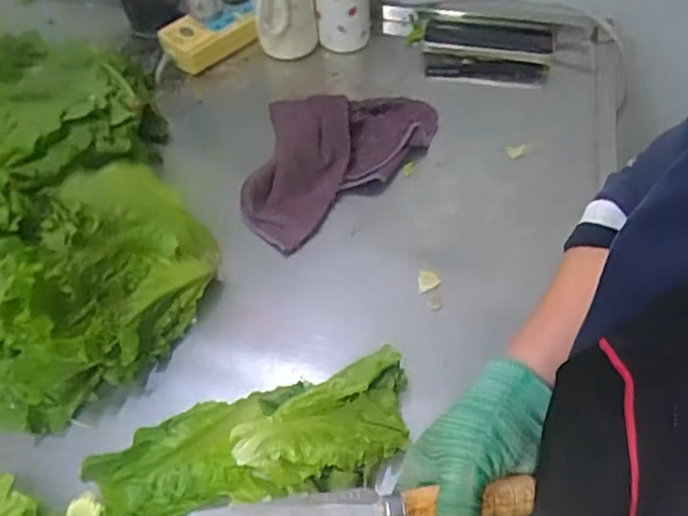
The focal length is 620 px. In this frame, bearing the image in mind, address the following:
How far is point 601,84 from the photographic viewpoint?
0.78 m

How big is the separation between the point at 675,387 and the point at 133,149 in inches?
20.78

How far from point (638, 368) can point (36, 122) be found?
21.09 inches

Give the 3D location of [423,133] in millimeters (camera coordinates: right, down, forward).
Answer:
(92, -137, 714)

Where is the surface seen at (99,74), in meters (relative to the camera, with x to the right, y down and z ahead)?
(-0.233, -0.172, 0.640)

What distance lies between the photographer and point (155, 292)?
548mm

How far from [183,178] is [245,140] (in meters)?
0.11

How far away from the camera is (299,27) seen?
31.31 inches

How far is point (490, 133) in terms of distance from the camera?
0.74 m

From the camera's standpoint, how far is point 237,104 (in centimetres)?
80.9

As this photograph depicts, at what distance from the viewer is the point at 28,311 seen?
0.46 m

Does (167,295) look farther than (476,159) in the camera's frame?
No

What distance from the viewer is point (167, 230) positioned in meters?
0.56

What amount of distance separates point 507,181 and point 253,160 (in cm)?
34.8

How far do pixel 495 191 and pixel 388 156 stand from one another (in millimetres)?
124

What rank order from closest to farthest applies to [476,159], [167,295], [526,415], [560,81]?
[526,415], [167,295], [476,159], [560,81]

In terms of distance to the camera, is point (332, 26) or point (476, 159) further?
point (332, 26)

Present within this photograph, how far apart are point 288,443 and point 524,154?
441mm

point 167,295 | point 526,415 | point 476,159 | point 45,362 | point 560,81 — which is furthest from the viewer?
point 560,81

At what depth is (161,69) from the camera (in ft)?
2.74

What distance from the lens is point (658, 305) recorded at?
0.26 metres

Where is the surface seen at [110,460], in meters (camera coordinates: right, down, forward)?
(-0.174, 0.153, 0.459)

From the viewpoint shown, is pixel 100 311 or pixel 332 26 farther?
pixel 332 26
